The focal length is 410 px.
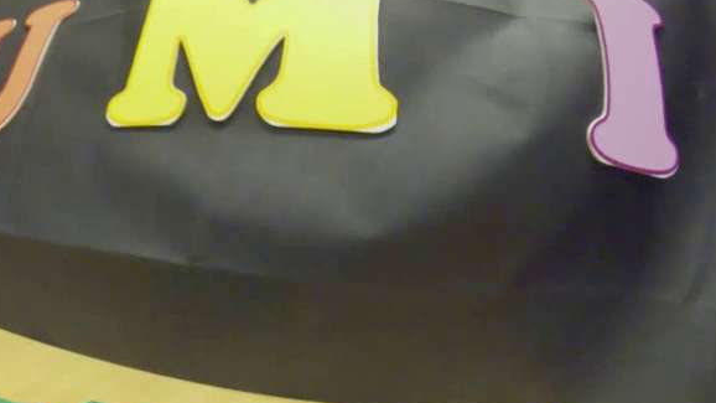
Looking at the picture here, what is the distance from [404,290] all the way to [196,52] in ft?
1.594

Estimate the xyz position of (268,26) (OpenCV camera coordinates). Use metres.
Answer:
(-0.116, -0.295, 0.517)

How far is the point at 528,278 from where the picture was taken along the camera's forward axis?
0.518 metres

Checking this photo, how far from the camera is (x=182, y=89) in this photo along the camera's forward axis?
1.679 ft

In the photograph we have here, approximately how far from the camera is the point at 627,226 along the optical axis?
0.516 m

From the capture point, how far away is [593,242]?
1.700 feet

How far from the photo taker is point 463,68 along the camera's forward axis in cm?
51.8

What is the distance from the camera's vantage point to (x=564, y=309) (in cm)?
51.9

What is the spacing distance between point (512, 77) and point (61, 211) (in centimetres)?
72.3

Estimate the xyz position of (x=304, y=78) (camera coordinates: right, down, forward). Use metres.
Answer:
(-0.067, -0.192, 0.516)

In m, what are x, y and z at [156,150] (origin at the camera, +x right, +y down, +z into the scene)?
(-0.279, -0.091, 0.507)

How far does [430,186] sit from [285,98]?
231mm

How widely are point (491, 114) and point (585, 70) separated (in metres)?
0.213

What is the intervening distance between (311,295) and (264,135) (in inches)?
9.81

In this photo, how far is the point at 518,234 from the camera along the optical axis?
1.703ft

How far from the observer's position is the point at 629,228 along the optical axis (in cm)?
51.6

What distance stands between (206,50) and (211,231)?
0.305m

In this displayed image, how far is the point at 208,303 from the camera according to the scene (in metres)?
0.499
